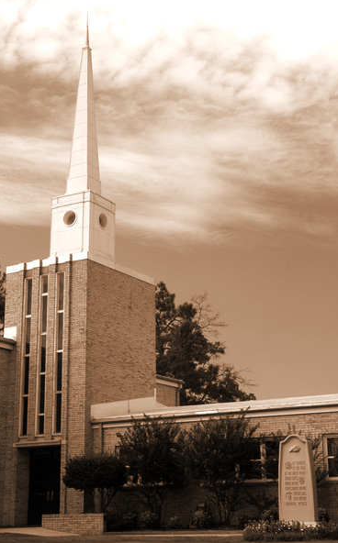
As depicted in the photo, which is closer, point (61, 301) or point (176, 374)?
point (61, 301)

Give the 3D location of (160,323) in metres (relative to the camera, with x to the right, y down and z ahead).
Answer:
(-0.66, 3.95, 56.78)

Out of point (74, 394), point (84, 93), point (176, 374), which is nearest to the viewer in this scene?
point (74, 394)

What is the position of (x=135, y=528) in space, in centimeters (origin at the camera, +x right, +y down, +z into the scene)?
(-120, 923, 2672)

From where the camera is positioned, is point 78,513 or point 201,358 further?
point 201,358

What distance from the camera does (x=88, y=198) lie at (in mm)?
34284

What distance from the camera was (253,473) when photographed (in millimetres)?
25686

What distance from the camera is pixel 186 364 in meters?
53.7

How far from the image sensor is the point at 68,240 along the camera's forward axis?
112 feet

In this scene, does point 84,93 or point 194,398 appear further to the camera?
point 194,398

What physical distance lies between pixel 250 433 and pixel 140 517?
5.24m

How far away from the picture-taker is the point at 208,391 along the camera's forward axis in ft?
176

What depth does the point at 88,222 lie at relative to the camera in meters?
33.9

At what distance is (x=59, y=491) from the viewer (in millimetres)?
31518

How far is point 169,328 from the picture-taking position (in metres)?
56.3

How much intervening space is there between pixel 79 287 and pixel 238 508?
38.9 ft

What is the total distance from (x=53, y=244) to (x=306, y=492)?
692 inches

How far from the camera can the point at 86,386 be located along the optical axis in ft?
102

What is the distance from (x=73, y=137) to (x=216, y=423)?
17109 millimetres

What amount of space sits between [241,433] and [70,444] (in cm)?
829

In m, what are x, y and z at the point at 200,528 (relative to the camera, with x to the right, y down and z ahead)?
(1.08, 8.74, 25.31)

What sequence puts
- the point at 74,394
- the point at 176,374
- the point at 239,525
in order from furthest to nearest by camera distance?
the point at 176,374 > the point at 74,394 > the point at 239,525

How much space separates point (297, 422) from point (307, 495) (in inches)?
168
